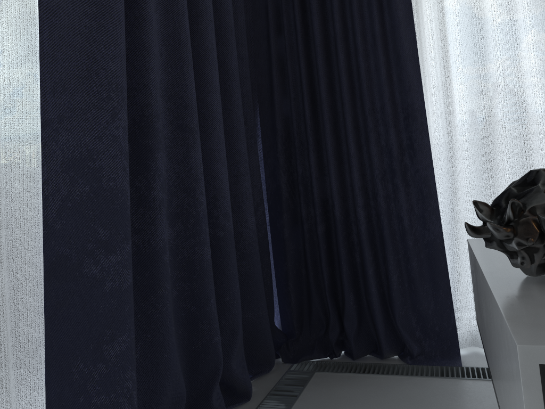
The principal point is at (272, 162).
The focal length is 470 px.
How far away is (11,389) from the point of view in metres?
0.80

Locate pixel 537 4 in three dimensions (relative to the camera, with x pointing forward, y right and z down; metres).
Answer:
(1.77, 0.99, -0.59)

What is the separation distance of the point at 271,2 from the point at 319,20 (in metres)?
0.23

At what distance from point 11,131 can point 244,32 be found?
1169mm

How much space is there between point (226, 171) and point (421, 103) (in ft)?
2.66

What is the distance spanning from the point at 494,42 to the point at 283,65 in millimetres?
835

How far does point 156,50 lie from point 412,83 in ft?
3.28

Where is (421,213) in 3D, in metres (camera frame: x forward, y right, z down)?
(1.79, 0.57, 0.20)

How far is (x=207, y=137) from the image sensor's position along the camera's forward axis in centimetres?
149

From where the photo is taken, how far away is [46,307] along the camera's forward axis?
2.88 feet

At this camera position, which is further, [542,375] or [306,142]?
[306,142]

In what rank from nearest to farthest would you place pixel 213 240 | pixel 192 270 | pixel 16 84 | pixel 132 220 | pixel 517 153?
pixel 16 84
pixel 132 220
pixel 192 270
pixel 213 240
pixel 517 153

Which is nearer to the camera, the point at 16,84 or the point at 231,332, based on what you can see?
the point at 16,84

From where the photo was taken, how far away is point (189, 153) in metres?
1.34

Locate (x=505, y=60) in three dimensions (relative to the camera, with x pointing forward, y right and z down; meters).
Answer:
(1.79, 0.89, -0.39)

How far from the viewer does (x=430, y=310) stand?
5.79ft

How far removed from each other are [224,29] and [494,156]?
1.10 meters

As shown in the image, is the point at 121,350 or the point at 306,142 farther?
the point at 306,142

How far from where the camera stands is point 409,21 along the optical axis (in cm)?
183

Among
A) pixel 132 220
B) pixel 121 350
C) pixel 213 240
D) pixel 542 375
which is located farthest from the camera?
pixel 213 240

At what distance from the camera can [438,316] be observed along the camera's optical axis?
5.75 ft

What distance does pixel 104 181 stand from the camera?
101 centimetres

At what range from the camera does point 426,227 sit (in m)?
1.78
